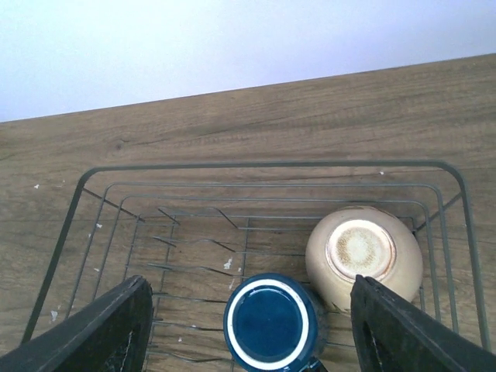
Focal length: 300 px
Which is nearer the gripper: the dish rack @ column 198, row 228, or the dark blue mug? dark blue mug
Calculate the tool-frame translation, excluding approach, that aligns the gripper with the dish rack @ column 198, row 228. left 72 mm, down 162 mm
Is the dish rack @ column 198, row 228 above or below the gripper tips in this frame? above
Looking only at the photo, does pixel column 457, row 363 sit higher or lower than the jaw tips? lower
